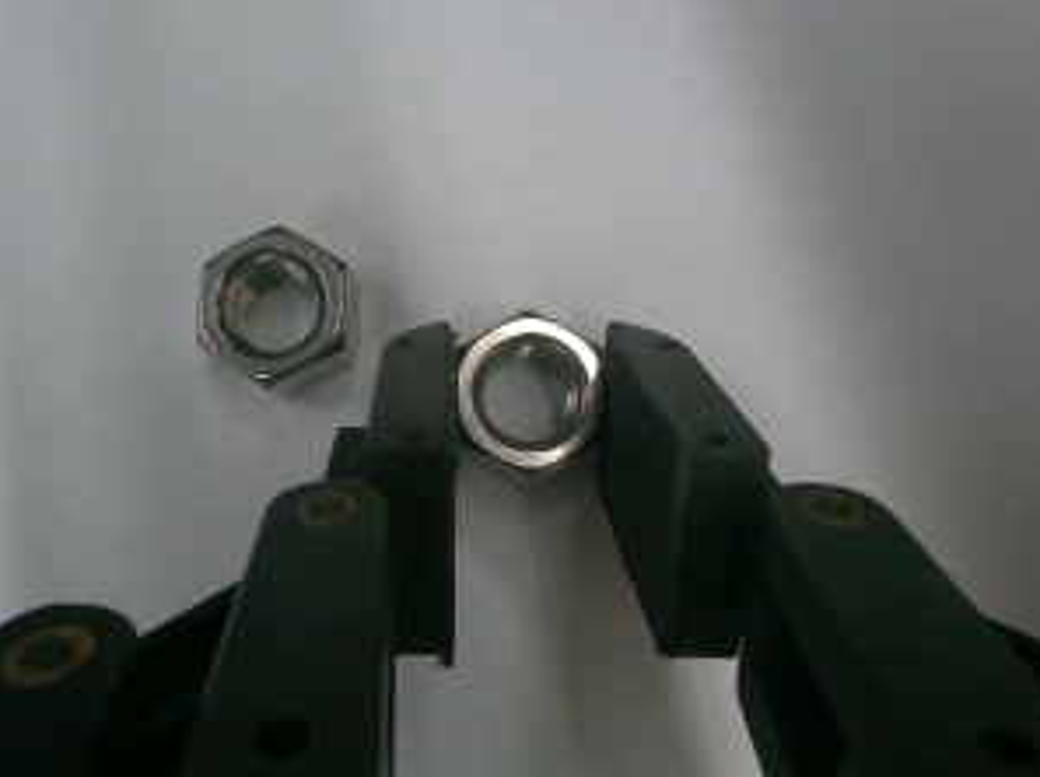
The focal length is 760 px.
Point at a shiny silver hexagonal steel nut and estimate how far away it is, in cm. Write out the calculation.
Pixel: (527, 337)
Opposite edges: (530, 313), (530, 481)
Apparent span = 481 - 313 = 168 px
Real span: about 2.0 cm
Depth = focal length * real span / apparent span = 760 * 2.0 / 168 = 9.0 cm
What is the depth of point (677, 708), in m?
0.10
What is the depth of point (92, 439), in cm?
11.3
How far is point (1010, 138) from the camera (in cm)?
11.8
